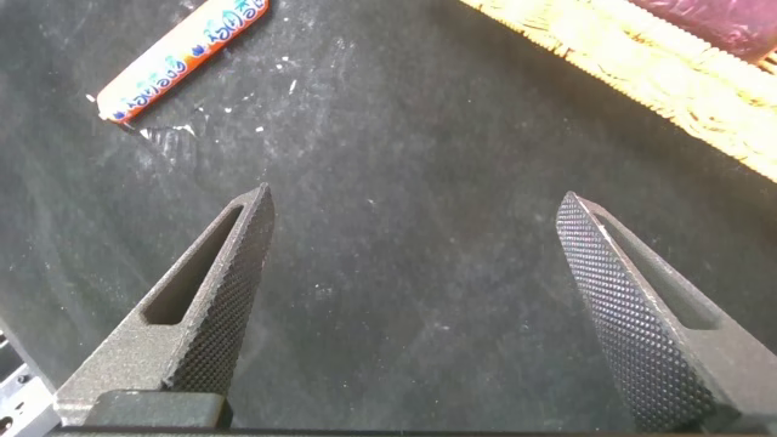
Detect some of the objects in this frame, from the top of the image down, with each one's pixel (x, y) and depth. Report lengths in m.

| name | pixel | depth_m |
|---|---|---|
| orange candy tube | [215, 23] | 0.291 |
| yellow wicker basket | [724, 101] | 0.174 |

